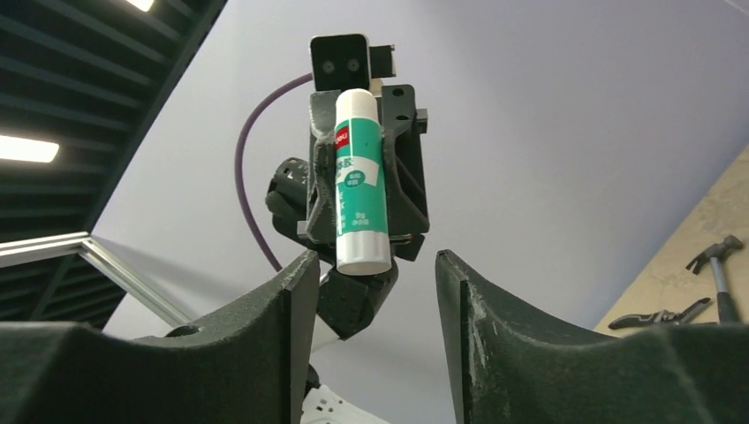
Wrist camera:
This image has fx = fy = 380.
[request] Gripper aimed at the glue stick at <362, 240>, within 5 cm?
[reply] yes
